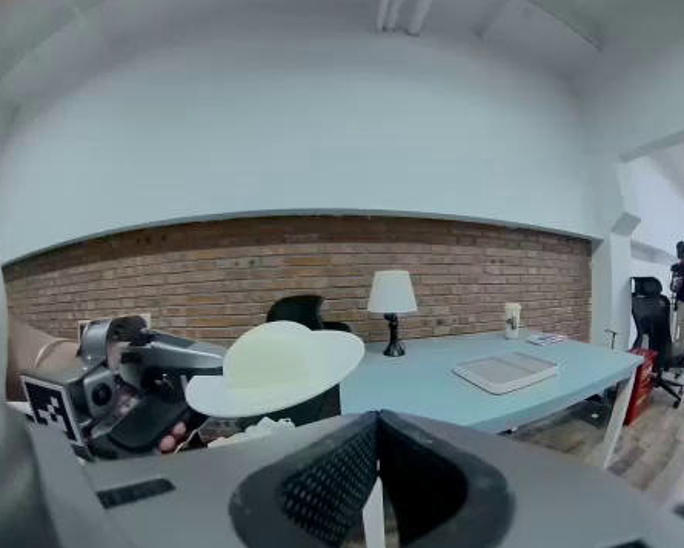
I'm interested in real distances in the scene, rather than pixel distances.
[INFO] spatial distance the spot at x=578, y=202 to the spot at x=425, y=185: 136 cm
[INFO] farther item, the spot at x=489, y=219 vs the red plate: Can't see any red plate
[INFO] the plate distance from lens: 16 cm
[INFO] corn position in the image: Not in view
